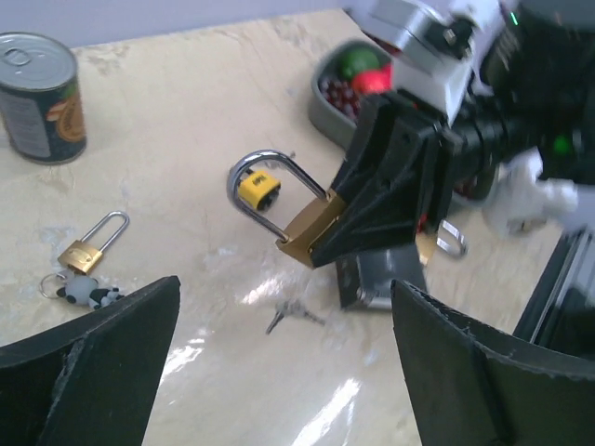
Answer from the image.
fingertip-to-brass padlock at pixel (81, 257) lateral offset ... left by 206 millimeters
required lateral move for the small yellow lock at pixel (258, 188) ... left
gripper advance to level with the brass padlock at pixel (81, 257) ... 130 millimeters
